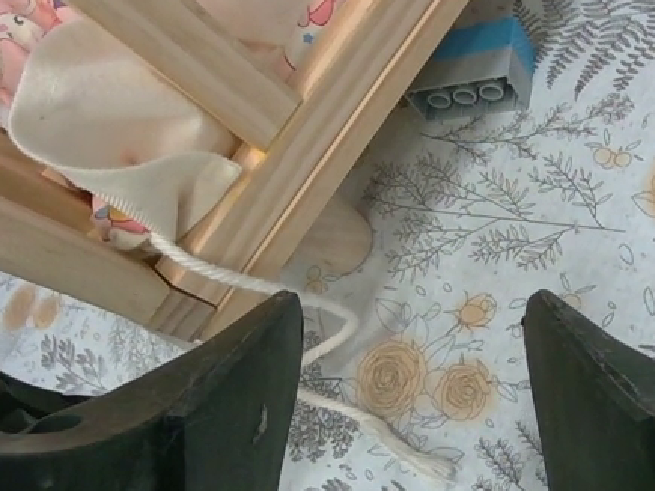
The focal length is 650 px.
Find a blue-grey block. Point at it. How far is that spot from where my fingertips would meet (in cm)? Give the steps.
Where the fingertips would meet: pixel (412, 306), depth ~ 14.9 cm
Blue-grey block: pixel (467, 68), depth ~ 34.5 cm
Ahead = object depth - fingertip depth = 34.5 - 14.9 = 19.6 cm
Right of the fingertips ~ 2.8 cm
Down from the fingertips ~ -10.2 cm
Straight-line distance = sqrt(ahead**2 + right**2 + down**2) = sqrt(19.6**2 + 2.8**2 + (-10.2)**2) = 22.3 cm
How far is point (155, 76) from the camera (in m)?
0.216
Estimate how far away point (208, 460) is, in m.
0.086
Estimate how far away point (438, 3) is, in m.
0.276
